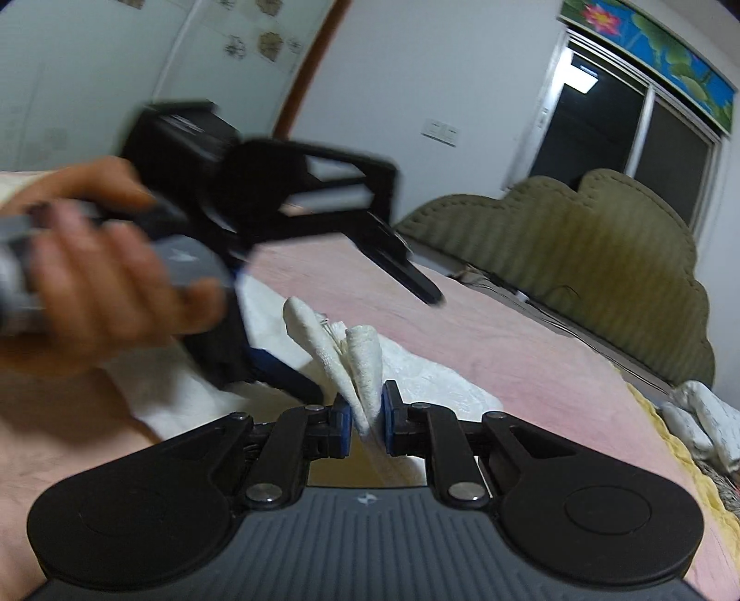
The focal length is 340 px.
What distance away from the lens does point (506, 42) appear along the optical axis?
128.6 cm

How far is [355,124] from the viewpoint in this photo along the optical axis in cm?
161.1

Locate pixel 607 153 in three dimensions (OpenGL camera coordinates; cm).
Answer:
(119.8, 79.0, -131.0)

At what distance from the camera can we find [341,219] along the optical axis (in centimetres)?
17.2

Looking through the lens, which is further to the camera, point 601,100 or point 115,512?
point 601,100

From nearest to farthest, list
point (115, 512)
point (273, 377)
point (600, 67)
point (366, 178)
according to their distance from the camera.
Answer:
point (115, 512) < point (366, 178) < point (273, 377) < point (600, 67)

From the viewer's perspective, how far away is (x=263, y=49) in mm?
1202

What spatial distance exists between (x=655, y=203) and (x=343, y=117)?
1670 millimetres

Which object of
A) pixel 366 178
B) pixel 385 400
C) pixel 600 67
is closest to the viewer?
pixel 385 400

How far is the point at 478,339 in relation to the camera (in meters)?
0.499

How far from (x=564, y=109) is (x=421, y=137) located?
30.83 inches

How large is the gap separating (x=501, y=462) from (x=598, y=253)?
1.669m

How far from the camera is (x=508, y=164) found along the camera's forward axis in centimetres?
144.9

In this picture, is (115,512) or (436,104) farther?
(436,104)

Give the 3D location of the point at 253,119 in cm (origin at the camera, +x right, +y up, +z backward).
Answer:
(-57.5, 94.3, -145.1)

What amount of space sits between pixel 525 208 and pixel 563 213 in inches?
7.46

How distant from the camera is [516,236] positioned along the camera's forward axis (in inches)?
57.54

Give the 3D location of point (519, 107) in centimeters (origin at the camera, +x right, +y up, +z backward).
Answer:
(73.0, 98.9, -136.7)

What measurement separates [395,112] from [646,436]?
1.688 metres

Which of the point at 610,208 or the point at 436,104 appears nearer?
the point at 610,208

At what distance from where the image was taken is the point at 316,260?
1.775 ft

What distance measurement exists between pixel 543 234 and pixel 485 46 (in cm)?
103.6

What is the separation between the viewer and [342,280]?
1.646 ft
